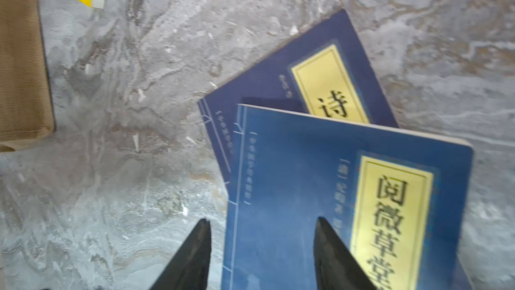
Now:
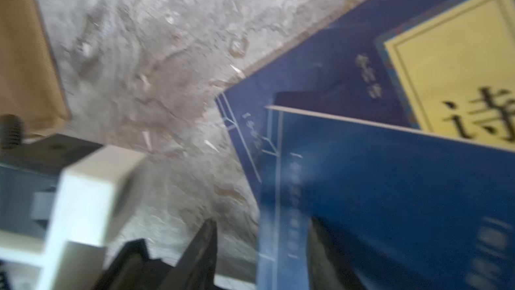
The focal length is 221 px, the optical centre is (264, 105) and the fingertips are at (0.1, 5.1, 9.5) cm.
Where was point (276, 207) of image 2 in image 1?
[239, 168]
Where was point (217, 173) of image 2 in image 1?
[194, 161]
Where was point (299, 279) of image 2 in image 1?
[249, 219]
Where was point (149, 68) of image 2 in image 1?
[146, 84]
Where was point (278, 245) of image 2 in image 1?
[236, 198]
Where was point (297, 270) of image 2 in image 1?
[249, 213]
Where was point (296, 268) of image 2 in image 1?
[249, 212]
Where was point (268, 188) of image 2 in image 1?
[235, 156]
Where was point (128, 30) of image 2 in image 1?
[131, 55]
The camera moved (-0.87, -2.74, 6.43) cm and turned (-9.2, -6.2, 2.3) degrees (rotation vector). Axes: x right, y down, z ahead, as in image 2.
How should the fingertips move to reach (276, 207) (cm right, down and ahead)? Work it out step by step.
Same point in image 1: (239, 168)
Lens distortion: small
Corrected for the turn = (239, 168) rotated by (9.2, 6.2, -2.3) degrees = (265, 131)
Disparity in y = 131 − 207 = -76 px
Pixels from centre = 131 − 105 = 26 px
Depth = (focal length × move down − pixels from centre × move ahead) ÷ disparity = (221 × (-2.74) − 26 × 6.43) ÷ (-76) = (-605.54 − 167.18) ÷ (-76) = -772.72 ÷ (-76) = 10.2 cm
Right of the camera ≈ 0.6 cm
Down from the camera ≈ 4.4 cm
Offset = (right, down, depth) − fingertips = (0.6, 4.4, 10.2) − (0.1, 5.1, 9.5) = (0.5, -0.7, 0.7) cm
Between the fingers? maybe
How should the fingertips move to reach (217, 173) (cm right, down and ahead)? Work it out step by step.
Same point in image 1: (194, 161)
Lens distortion: small
Corrected for the turn = (194, 161) rotated by (9.2, 6.2, -2.3) degrees = (223, 126)
Disparity in y = 126 − 173 = -47 px
Pixels from centre = 126 − 105 = 21 px
Depth = (focal length × move down − pixels from centre × move ahead) ÷ disparity = (221 × (-2.74) − 21 × 6.43) ÷ (-47) = (-605.54 − 135.03) ÷ (-47) = -740.57 ÷ (-47) = 15.8 cm
Right of the camera ≈ -3.3 cm
Down from the camera ≈ 4.5 cm
Offset = (right, down, depth) − fingertips = (-3.3, 4.5, 15.8) − (0.1, 5.1, 9.5) = (-3.4, -0.6, 6.3) cm
Between the fingers? no
